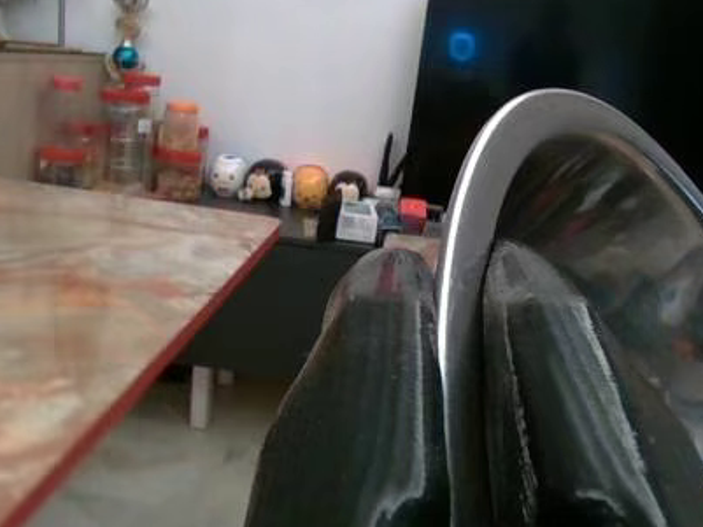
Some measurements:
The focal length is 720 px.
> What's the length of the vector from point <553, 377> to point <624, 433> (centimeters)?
Best guess: 0.8 centimetres.
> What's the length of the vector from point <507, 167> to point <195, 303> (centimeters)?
Best guess: 59.4 centimetres.
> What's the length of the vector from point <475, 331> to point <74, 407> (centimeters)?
Best guess: 44.5 centimetres.
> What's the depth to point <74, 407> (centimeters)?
Approximately 47.8 centimetres.
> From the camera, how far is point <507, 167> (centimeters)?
About 11.1 centimetres from the camera.
